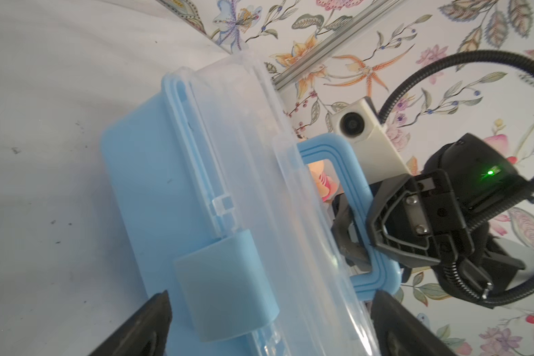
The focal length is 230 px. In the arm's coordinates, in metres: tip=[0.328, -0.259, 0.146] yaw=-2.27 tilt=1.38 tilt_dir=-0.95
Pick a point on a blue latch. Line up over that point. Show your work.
Blue latch: at (227, 288)
Where the gripper would land: (102, 354)
Error right in the image ≈ 0.000 m
Error up in the image ≈ 0.013 m
Image right, in the arm's axes = (cos(yaw), sin(yaw)) = (cos(-2.27), sin(-2.27)) = (-0.644, -0.765)
Image up, in the arm's axes = (-sin(yaw), cos(yaw)) = (0.765, -0.644)
Move = error right · image right + error up · image up = 0.000 · (-0.644, -0.765) + 0.013 · (0.765, -0.644) = (0.010, -0.008) m
Target = tip + move = (0.328, -0.259) + (0.010, -0.008) = (0.338, -0.267) m
Length of the move = √(0.010² + (-0.008)²) = 0.013 m
Lined up already (within 0.02 m)? 0.013 < 0.02, so yes
